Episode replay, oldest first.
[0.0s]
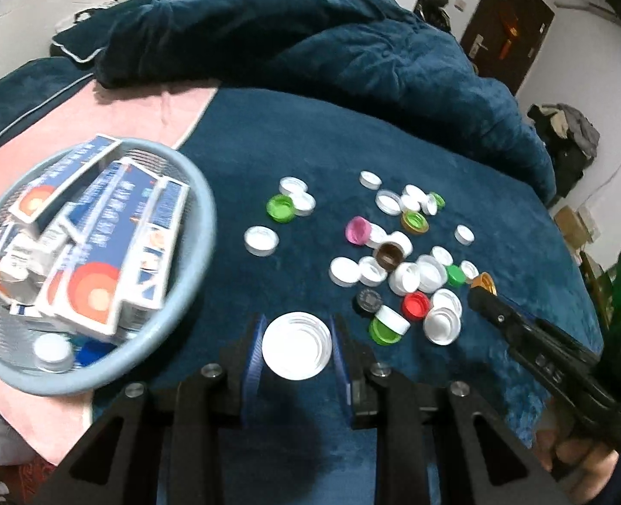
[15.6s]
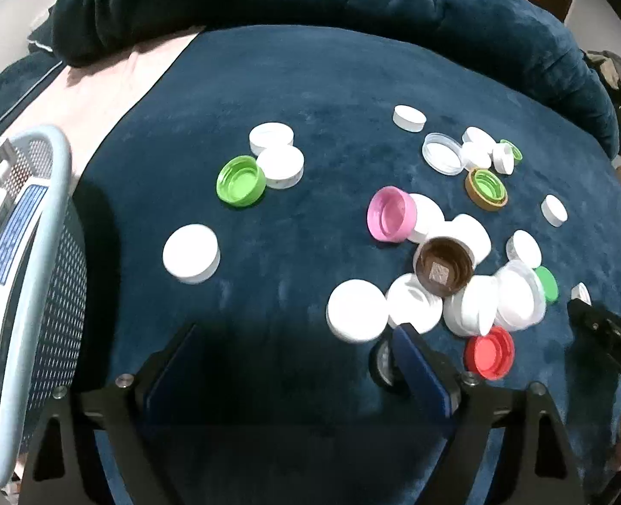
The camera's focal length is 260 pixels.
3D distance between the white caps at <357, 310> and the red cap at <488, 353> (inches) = 3.2
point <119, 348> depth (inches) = 4.2
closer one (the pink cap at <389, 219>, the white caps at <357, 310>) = white caps
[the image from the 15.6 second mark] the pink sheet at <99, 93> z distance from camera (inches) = 9.3
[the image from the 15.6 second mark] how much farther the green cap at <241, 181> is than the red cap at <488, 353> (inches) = 1.5
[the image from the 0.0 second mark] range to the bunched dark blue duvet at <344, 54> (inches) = 19.4
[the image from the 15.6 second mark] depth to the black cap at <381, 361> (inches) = 4.3
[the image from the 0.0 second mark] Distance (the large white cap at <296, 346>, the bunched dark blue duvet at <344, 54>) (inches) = 25.4
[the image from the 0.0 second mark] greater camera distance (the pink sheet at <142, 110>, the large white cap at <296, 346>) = pink sheet
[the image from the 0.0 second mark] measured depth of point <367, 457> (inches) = 6.2
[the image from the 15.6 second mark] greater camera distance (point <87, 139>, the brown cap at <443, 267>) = point <87, 139>
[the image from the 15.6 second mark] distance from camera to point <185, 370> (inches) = 3.5
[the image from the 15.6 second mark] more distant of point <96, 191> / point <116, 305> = point <96, 191>
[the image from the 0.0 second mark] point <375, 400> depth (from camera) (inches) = 2.7
